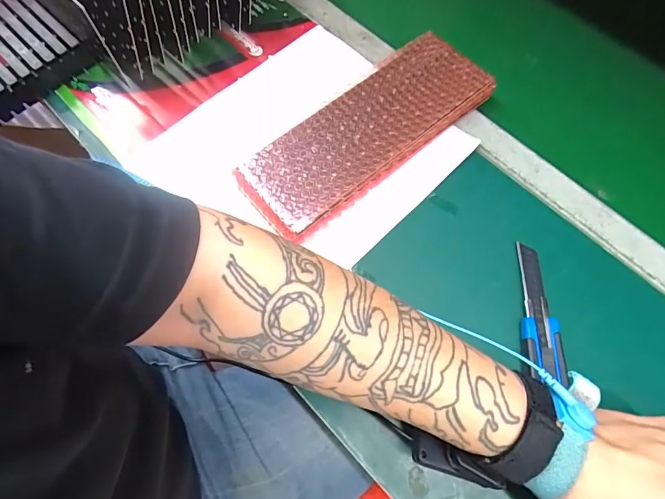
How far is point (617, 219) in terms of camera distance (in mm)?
395

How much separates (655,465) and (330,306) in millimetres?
217

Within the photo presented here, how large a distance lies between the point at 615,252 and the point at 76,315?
0.44 meters

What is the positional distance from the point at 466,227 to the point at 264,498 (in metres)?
0.35

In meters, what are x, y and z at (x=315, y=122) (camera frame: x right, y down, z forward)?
(-0.018, -0.132, 0.406)

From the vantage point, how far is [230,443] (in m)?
0.44

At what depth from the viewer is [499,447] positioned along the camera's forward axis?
0.776ft

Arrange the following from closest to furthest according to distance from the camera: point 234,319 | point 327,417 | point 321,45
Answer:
1. point 234,319
2. point 327,417
3. point 321,45

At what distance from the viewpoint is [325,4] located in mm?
512

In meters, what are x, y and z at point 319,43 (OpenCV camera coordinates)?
(-0.017, -0.257, 0.488)

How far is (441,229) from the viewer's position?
39.3 centimetres

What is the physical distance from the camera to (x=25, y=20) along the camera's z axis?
461mm

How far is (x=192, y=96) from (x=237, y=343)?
0.36 meters

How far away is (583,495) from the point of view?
23.5cm

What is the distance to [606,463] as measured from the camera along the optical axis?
0.774 feet

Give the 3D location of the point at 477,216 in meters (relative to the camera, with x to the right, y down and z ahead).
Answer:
(0.149, -0.034, 0.402)

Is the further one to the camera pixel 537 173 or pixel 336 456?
pixel 336 456

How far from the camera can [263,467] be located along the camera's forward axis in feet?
1.42

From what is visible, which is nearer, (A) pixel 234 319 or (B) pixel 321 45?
(A) pixel 234 319

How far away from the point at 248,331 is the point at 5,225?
4.64 inches

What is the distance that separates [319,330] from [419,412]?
0.273 feet

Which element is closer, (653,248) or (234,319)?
(234,319)

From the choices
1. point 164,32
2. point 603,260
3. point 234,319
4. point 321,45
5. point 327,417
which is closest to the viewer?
point 234,319
